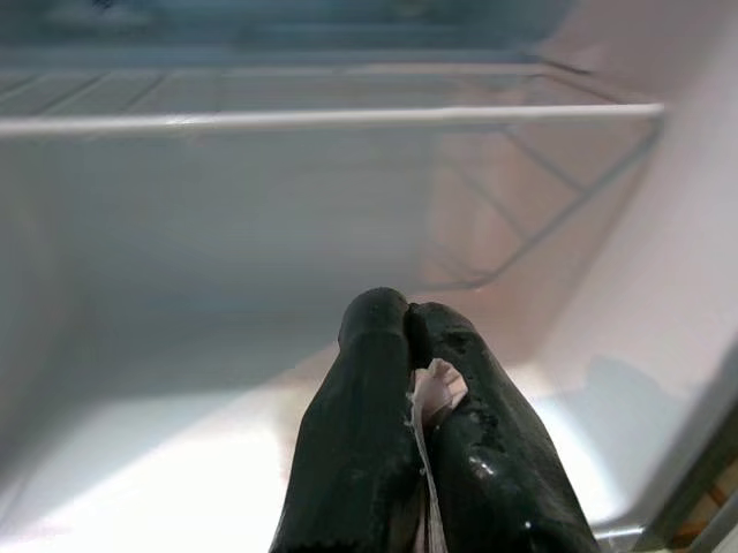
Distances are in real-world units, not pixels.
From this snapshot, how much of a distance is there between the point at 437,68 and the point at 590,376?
0.189 metres

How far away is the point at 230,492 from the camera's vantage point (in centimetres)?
23.8

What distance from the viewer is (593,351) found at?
231 millimetres

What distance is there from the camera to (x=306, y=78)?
24.8 centimetres

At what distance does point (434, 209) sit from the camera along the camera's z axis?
1.092 ft

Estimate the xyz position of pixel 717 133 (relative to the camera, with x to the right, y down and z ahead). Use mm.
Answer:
(119, -48, 156)

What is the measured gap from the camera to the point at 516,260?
303 mm

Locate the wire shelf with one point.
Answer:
(333,114)

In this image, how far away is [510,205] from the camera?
11.96 inches

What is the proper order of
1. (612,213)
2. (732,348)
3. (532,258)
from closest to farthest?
(732,348) → (612,213) → (532,258)

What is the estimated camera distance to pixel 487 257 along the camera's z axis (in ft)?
1.097

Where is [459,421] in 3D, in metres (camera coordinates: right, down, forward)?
(0.012, 0.020, 0.062)

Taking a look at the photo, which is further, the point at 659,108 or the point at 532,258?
the point at 532,258

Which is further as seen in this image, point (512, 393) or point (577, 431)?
point (577, 431)

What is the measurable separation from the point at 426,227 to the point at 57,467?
268 mm

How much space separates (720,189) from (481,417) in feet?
0.491

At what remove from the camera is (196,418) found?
0.911ft
